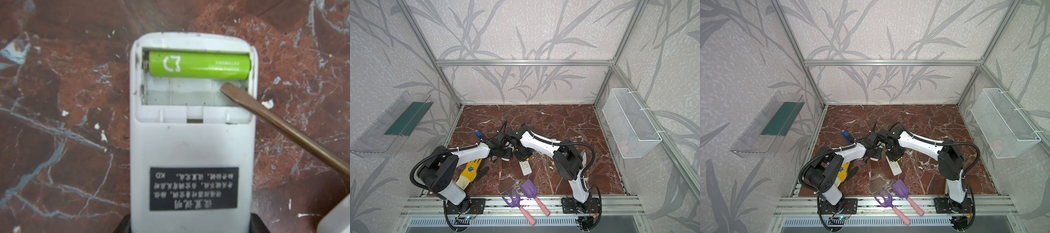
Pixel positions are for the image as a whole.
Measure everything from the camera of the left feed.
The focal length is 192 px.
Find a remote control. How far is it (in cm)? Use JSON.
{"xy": [191, 148], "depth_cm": 7.7}
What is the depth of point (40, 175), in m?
0.092
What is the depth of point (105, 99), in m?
0.093
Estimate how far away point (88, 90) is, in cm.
9.2
